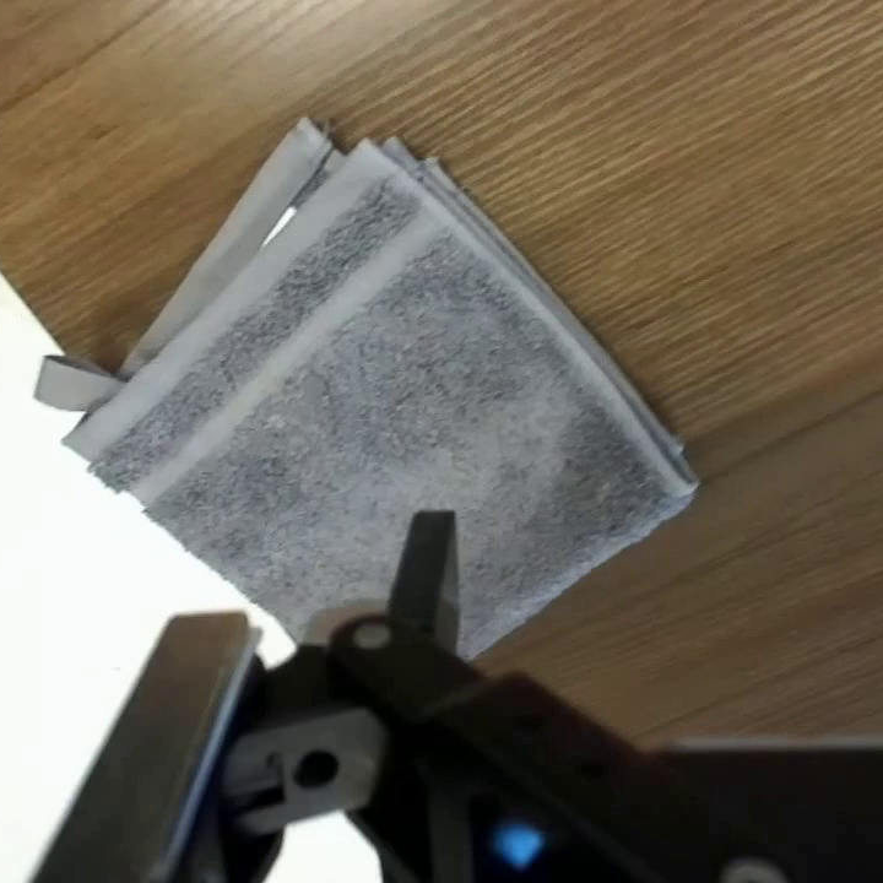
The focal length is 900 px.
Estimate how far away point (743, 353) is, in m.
0.314
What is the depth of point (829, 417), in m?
0.320
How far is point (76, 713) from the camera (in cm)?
142.6
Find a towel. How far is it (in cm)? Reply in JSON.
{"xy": [380, 384], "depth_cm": 31.5}
